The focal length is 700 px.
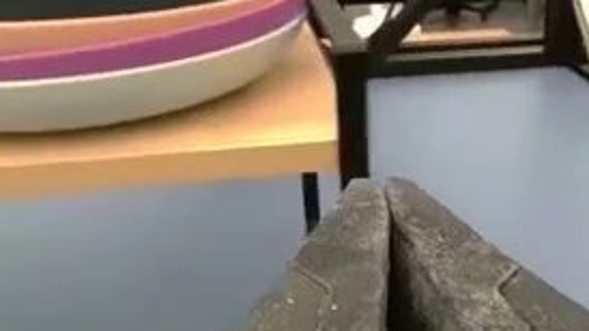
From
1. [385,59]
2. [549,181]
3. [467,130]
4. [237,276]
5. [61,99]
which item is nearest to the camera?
[61,99]

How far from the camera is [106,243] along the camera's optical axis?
459 mm

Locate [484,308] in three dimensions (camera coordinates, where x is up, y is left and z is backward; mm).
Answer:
(-14, -19, -68)

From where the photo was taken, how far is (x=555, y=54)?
0.78 m

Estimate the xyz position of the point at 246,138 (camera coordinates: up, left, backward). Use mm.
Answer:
(10, 17, -248)

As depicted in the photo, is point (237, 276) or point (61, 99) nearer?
point (61, 99)

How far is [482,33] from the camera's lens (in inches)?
33.49

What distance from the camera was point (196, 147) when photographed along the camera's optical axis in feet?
0.80

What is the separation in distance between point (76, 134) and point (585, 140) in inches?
17.64

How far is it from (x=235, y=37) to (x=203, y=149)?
1.67 inches

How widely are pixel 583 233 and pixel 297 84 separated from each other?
24.0cm

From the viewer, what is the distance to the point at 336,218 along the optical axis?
0.10 metres

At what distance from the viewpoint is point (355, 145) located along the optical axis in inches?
9.52

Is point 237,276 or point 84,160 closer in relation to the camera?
point 84,160

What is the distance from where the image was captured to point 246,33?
0.827 feet

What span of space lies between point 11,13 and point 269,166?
9.7 centimetres

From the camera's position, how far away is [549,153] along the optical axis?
1.802 feet

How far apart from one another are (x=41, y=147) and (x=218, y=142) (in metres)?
0.06

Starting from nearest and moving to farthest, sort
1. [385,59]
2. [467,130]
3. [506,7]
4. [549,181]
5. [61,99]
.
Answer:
[61,99]
[549,181]
[467,130]
[385,59]
[506,7]

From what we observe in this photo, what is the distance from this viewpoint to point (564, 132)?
1.920 ft

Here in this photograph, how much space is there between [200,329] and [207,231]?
10.3 cm

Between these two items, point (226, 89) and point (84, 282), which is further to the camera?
point (84, 282)

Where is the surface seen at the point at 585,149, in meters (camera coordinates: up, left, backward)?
(0.013, -0.233, -0.547)
